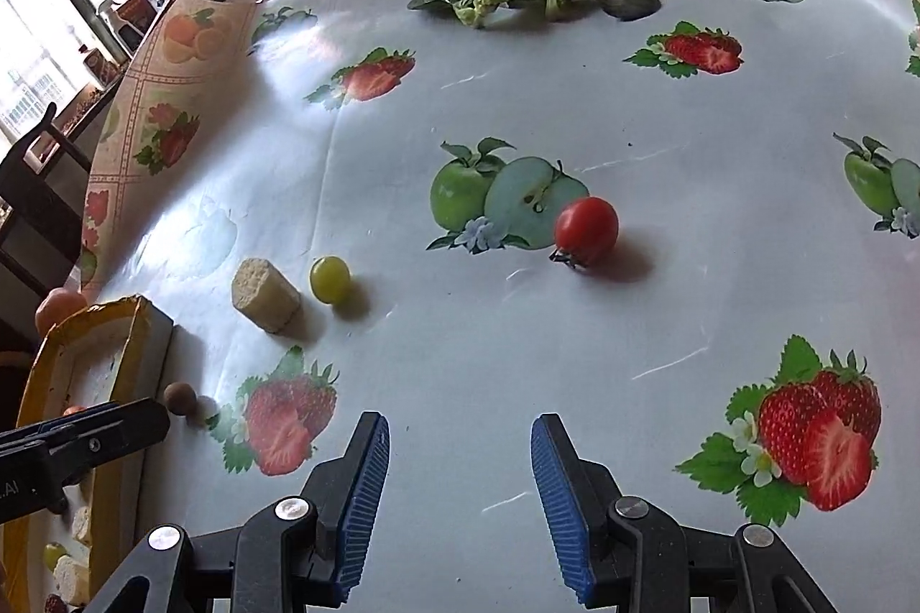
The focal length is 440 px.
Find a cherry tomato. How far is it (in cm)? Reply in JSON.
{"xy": [589, 223], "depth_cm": 19.0}
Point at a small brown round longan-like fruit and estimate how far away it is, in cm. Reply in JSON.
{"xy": [177, 394], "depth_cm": 23.0}
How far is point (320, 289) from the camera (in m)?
0.237
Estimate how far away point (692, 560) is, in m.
0.065
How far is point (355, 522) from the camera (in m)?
0.079
